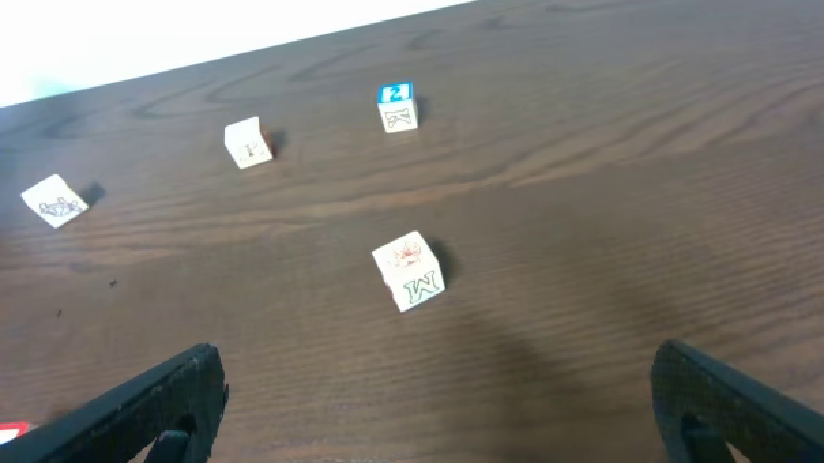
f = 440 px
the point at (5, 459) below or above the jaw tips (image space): below
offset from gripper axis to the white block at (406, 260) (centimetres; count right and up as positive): -1.6, -5.8
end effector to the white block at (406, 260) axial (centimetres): 15.0
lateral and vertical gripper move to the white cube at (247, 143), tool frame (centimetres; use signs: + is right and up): -16.0, -2.9
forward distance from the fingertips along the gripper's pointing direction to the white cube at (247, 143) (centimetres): 29.5
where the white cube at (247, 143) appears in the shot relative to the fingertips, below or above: above
